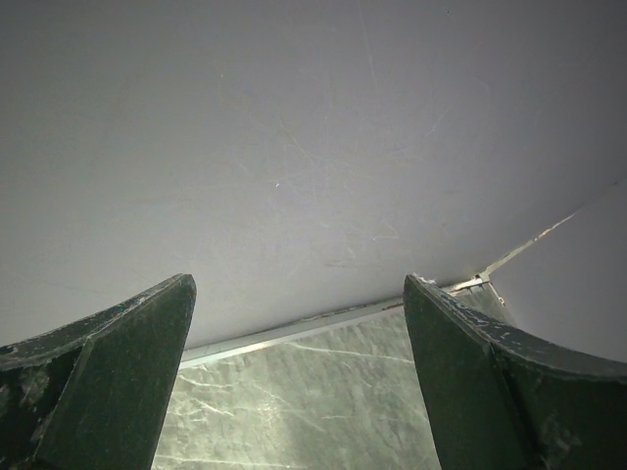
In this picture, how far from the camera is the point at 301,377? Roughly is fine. 44cm.
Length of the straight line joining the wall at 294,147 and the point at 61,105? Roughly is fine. 10cm.
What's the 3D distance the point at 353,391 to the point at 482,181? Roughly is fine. 28cm.
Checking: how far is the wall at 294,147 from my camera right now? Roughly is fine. 20cm.
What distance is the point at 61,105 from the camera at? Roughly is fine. 14cm.
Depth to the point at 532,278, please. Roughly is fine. 60cm.
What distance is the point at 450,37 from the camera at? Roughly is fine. 18cm.
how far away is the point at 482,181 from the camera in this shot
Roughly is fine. 32cm.
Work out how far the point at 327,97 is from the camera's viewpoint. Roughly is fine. 18cm.
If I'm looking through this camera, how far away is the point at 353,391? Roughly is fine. 45cm.
